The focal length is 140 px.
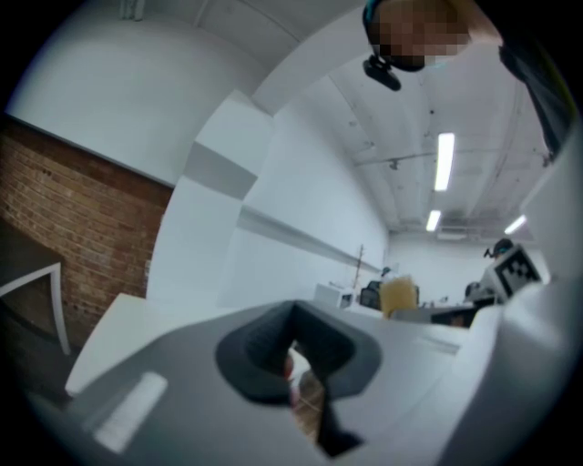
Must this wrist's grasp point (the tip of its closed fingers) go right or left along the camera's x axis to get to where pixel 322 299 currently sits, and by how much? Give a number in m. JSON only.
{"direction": "right", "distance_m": 0.290}

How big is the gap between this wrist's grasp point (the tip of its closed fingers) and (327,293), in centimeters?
128.7

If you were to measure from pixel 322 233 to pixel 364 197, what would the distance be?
170.1 centimetres

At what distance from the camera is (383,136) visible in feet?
5.584

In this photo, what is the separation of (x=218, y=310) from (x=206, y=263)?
0.296m

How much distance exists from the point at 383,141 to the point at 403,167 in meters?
0.768

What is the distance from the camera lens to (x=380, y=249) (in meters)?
3.496

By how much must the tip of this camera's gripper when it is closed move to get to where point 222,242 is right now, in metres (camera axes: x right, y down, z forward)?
(-0.428, 0.002, 0.666)

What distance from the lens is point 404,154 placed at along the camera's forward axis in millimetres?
1828

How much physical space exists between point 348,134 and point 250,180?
1810 mm

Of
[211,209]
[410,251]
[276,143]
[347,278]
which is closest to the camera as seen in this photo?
[211,209]

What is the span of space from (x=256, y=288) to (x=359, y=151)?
2.383 meters

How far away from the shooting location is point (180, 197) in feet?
1.995

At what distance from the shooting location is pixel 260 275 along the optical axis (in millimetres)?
1143

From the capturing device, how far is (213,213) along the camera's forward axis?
737 millimetres

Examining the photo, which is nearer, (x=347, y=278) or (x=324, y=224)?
(x=324, y=224)

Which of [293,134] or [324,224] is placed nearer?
[293,134]

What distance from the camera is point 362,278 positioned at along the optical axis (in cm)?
285.0

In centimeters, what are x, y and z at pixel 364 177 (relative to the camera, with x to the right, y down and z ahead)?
(147.3, -113.2, 249.8)

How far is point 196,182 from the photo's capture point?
657 mm

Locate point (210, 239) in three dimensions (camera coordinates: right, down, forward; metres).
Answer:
(-0.472, 0.038, 0.729)

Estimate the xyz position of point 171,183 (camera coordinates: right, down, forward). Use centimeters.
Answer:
(-67.3, -28.0, 59.7)

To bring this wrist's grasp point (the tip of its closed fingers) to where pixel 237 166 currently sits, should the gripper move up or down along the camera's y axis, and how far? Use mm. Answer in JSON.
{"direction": "up", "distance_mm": 420}

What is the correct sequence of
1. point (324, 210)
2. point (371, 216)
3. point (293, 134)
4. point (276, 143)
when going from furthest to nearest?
1. point (371, 216)
2. point (324, 210)
3. point (293, 134)
4. point (276, 143)

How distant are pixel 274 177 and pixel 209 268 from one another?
2.666 feet

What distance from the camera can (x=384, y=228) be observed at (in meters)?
3.932
